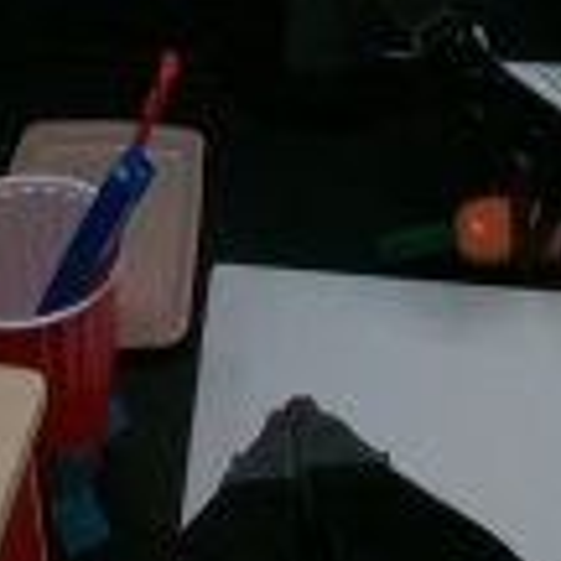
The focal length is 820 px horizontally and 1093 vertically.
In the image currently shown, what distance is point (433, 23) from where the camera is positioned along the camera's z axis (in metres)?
0.547

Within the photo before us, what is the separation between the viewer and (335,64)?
71.3 centimetres

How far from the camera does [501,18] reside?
53.8cm

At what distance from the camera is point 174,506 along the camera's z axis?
0.451 m
